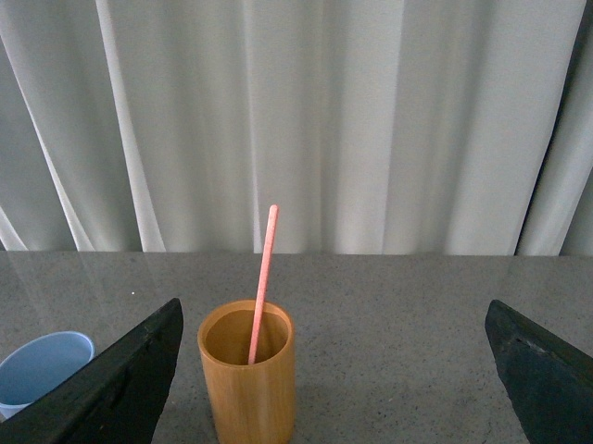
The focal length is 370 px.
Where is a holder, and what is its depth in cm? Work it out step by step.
Location: (247, 389)
Opposite edges: (204, 372), (294, 371)
Size in the image = sqrt((294 - 204)^2 + (372 - 371)^2) = 90 px
True size: about 7.6 cm
Depth = focal length * true size / size in the image = 370 * 7.6 / 90 = 31.2 cm
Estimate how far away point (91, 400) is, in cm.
6.4
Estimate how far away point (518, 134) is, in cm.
53.3
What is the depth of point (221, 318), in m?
0.329
